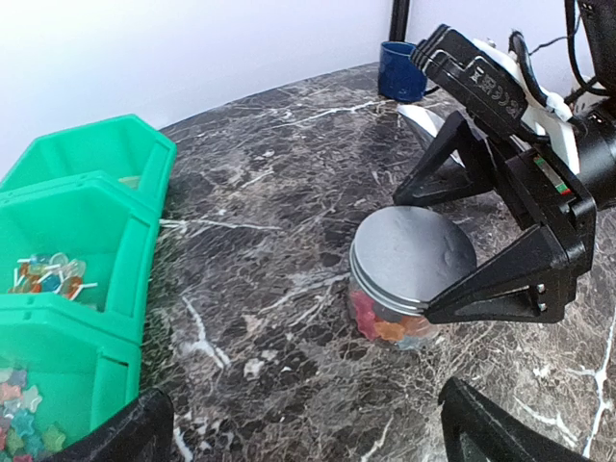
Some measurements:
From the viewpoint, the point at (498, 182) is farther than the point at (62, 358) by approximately 4 cm.
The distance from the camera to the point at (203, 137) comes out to 42 cm.
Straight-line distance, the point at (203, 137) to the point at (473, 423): 43 cm.
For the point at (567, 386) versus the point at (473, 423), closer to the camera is the point at (473, 423).
